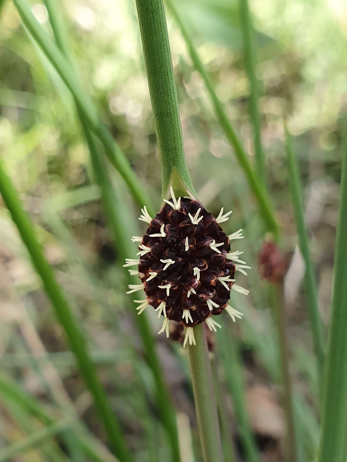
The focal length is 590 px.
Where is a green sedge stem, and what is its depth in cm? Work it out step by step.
Location: (307, 258)
Edge pixels: (285, 129), (320, 384)
Apparent size = sqrt((320 - 285)^2 + (384 - 129)^2) = 257 px
Real size: about 5.5 cm
Depth = focal length * real size / apparent size = 590 * 5.5 / 257 = 12.6 cm
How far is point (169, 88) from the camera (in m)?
0.077
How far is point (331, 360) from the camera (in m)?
0.078
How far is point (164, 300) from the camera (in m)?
0.085
